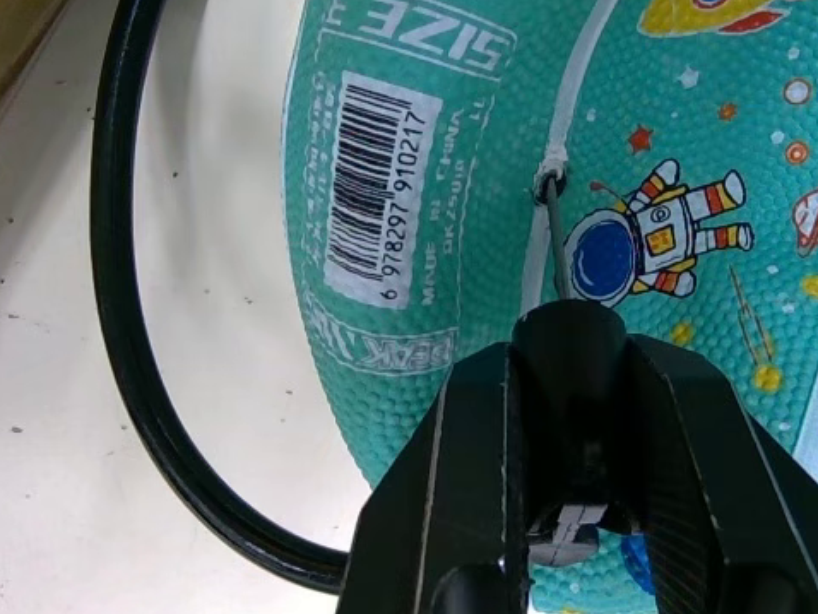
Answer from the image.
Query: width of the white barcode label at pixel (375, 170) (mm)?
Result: 13
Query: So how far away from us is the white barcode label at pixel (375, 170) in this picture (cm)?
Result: 10.1
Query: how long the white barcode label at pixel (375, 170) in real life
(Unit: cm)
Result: 3.3
